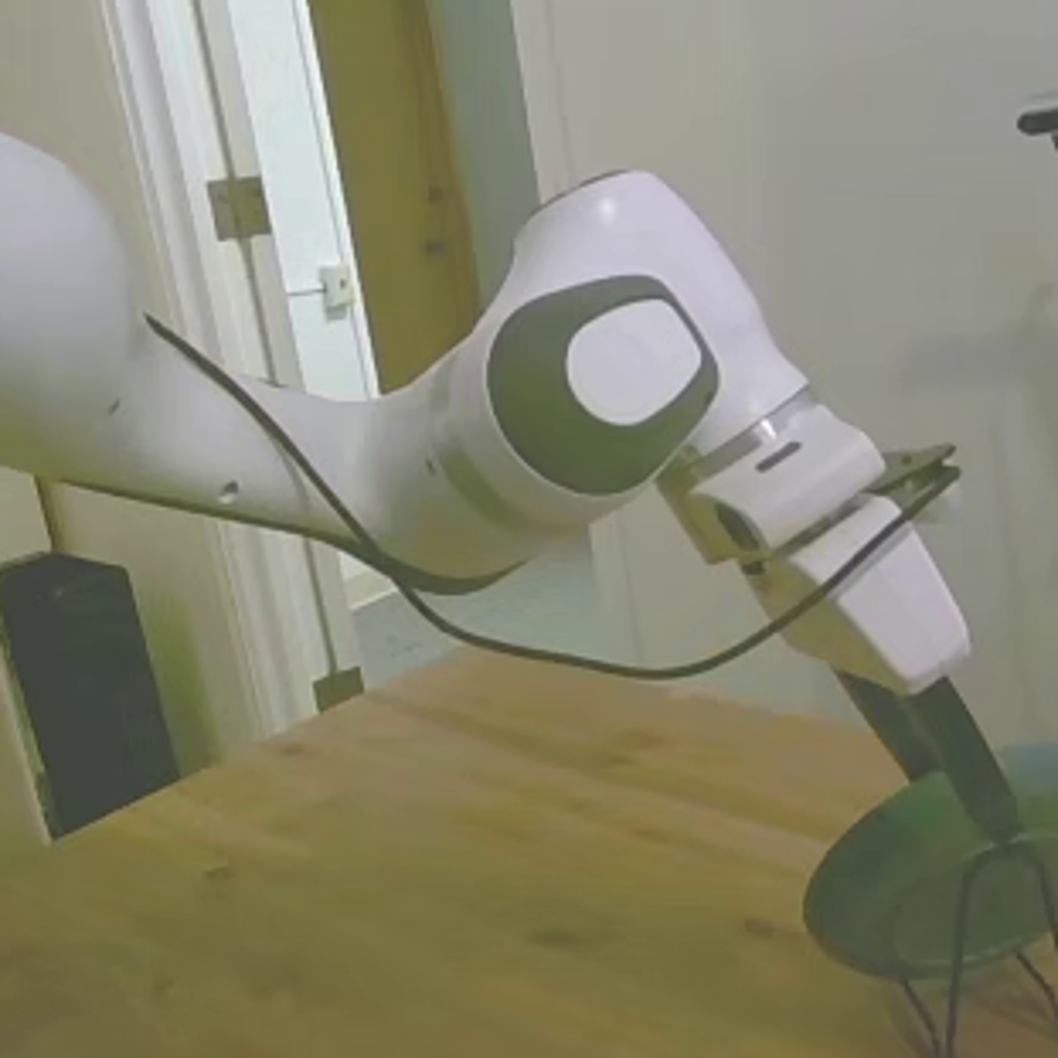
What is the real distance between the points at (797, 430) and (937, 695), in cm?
13.2
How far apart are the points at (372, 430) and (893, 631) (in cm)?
24.6
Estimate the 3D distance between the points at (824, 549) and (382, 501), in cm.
19.5
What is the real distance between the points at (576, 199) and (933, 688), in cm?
26.5
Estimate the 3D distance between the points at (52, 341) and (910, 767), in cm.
45.3
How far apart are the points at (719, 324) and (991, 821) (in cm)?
25.5
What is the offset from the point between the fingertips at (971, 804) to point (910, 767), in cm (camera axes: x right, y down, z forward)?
-2.4, -1.2, 3.3
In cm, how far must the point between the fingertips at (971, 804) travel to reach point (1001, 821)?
4.4
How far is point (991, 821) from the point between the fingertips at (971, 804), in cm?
4.5
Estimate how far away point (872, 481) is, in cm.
55.5
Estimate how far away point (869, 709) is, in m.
0.679
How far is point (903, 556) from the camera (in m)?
0.544
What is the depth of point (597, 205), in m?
0.581
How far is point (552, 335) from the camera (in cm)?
52.0
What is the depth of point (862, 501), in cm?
55.9
